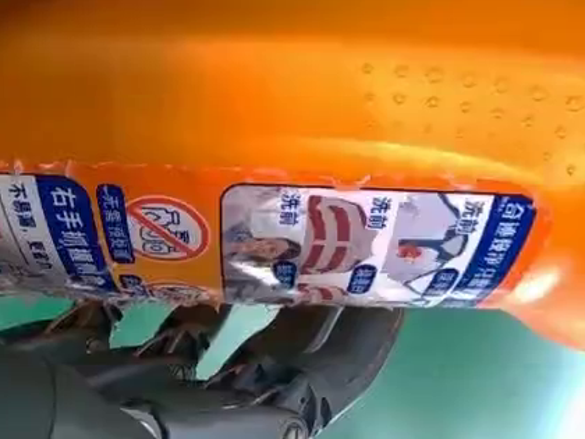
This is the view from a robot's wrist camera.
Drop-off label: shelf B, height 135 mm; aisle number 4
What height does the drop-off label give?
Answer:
135 mm
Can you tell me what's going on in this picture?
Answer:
Dark mechanical fingers are next to a shiny orange container with a worn label of Chinese text and pictures, against a green background.
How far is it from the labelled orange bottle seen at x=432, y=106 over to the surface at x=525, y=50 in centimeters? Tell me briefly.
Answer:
Best guess: 1.7 centimetres.
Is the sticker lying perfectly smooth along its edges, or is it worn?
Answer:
Worn and ragged
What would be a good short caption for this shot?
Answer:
Robot hand beside an orange container
